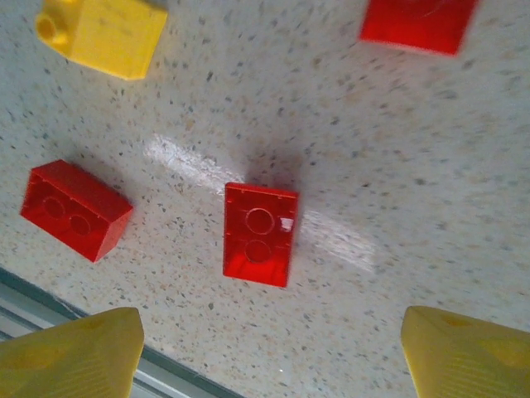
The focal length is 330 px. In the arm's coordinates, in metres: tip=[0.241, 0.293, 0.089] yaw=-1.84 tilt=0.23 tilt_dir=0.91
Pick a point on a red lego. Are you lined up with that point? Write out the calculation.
Red lego: at (427, 25)
Spot straight below the gripper: (296, 239)
Error right in the picture ≈ 0.040 m
Error up in the picture ≈ 0.081 m
Picture right, in the arm's axes = (cos(yaw), sin(yaw)) = (cos(-1.84), sin(-1.84)) = (-0.266, -0.964)
Picture up, in the arm's axes = (-sin(yaw), cos(yaw)) = (0.964, -0.266)
Move = error right × picture right + error up × picture up = 0.040 × (-0.266, -0.964) + 0.081 × (0.964, -0.266) = (0.067, -0.060) m
Goal = tip + move = (0.241, 0.293) + (0.067, -0.060) = (0.308, 0.233) m
Length of the move = √(0.067² + (-0.060)²) = 0.090 m
Lined up (within 0.02 m)? 0.090 ≥ 0.02, so no
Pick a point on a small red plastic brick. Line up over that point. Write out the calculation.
Small red plastic brick: at (69, 203)
Spot straight below the gripper: (296, 239)
Error right in the picture ≈ -0.116 m
Error up in the picture ≈ 0.007 m
Picture right, in the arm's axes = (cos(yaw), sin(yaw)) = (cos(-1.84), sin(-1.84)) = (-0.266, -0.964)
Picture up, in the arm's axes = (-sin(yaw), cos(yaw)) = (0.964, -0.266)
Move = error right × picture right + error up × picture up = -0.116 × (-0.266, -0.964) + 0.007 × (0.964, -0.266) = (0.038, 0.110) m
Goal = tip + move = (0.241, 0.293) + (0.038, 0.110) = (0.279, 0.403) m
Length of the move = √(0.038² + 0.110²) = 0.116 m
Lined up before moving (within 0.02 m)? 0.116 ≥ 0.02, so no
